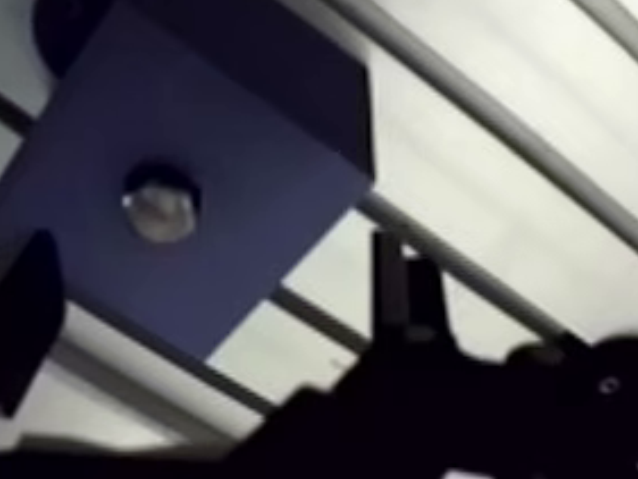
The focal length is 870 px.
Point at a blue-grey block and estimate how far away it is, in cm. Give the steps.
Location: (207, 87)
Edge pixels: (68, 73), (310, 247)
Apparent size = sqrt((310 - 68)^2 + (247 - 73)^2) = 298 px
True size: about 7.3 cm
Depth = focal length * true size / apparent size = 870 * 7.3 / 298 = 21.3 cm
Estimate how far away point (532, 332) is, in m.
0.323
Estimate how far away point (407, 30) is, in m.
0.270
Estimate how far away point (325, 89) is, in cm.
23.0
